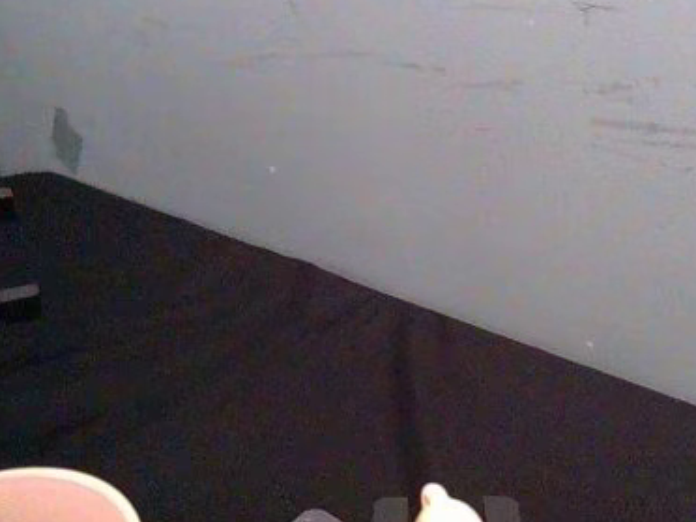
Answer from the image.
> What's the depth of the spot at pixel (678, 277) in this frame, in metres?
0.401 m.
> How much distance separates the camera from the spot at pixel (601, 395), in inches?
16.8 in.
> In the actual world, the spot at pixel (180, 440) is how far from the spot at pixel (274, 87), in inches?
10.8 in.
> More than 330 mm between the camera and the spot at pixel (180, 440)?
Yes.
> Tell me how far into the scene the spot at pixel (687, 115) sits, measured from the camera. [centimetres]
36.4 cm.
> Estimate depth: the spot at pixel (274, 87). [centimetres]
56.8 cm.
